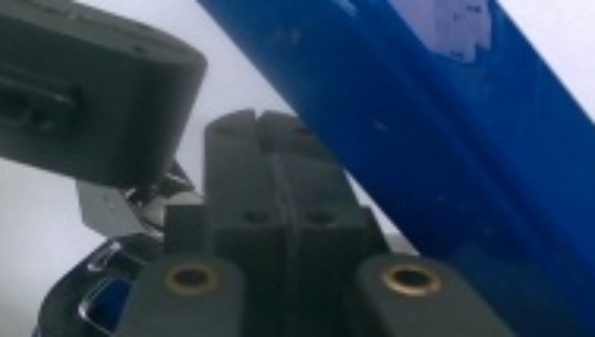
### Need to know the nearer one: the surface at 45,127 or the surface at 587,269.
the surface at 587,269

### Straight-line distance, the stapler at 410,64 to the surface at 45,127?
5.9 centimetres

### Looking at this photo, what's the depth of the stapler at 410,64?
7.0 centimetres

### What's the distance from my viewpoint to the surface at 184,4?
25.4 centimetres

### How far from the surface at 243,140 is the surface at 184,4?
16.8 centimetres

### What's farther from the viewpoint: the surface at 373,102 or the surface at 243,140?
the surface at 243,140

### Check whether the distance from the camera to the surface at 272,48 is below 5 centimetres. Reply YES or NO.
NO

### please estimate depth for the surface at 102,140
10.5 centimetres

